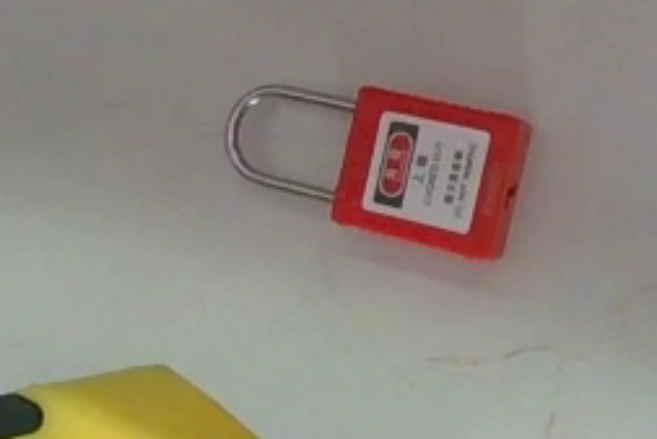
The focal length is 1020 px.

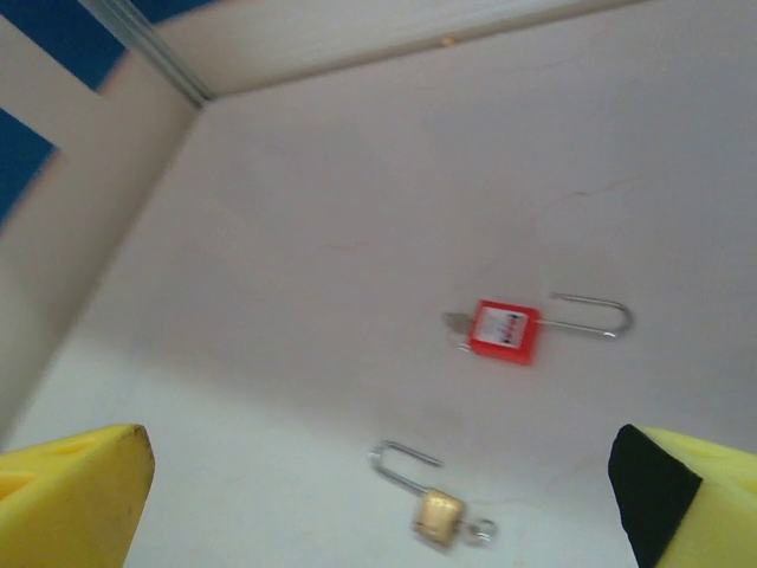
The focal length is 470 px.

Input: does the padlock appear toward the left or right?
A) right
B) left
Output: A
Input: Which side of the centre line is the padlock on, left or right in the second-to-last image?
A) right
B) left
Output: A
